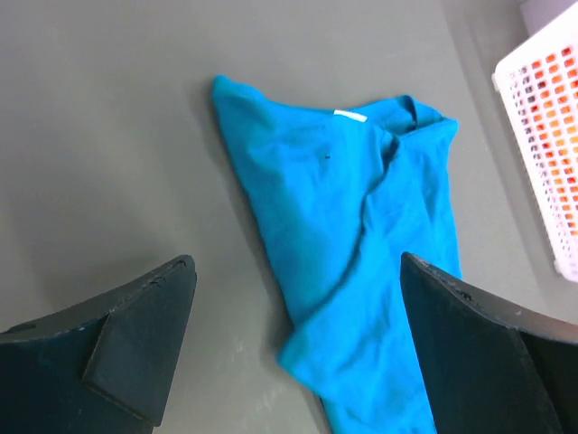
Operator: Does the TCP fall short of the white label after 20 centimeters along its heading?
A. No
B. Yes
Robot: A
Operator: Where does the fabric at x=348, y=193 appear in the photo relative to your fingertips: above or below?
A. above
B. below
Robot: A
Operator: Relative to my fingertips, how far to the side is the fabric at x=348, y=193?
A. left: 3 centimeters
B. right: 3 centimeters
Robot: B
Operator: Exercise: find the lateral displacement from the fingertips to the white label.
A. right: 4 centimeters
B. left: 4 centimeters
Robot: A
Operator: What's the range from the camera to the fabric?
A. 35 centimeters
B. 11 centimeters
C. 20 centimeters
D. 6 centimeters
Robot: C
